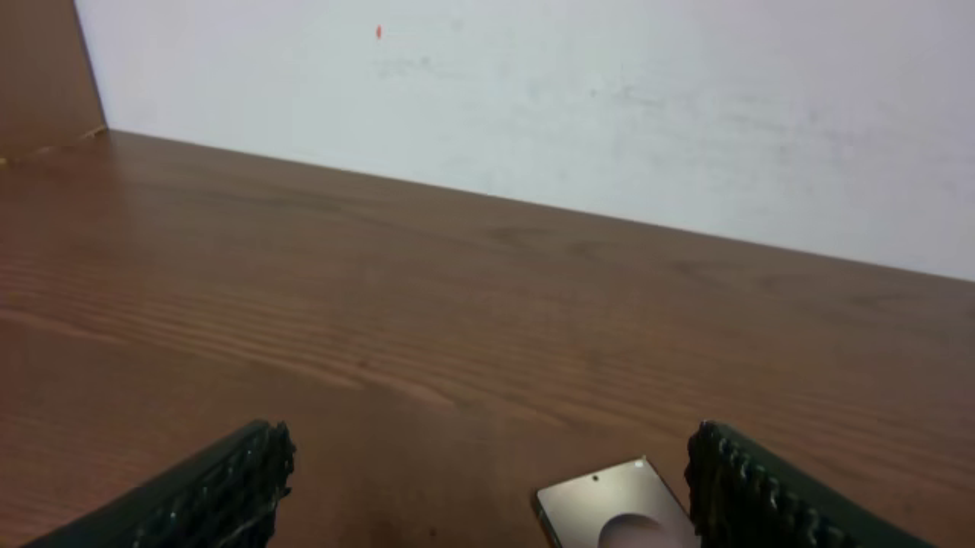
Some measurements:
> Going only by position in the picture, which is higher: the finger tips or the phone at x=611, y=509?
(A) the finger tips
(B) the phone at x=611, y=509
A
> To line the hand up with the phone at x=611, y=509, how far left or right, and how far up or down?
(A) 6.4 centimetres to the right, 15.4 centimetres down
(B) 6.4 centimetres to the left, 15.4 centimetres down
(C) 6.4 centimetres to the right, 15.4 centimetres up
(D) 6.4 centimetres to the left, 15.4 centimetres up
A
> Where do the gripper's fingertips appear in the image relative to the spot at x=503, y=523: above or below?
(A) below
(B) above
B
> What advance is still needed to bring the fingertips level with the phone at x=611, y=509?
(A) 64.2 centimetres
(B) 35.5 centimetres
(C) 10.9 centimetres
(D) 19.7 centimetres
C
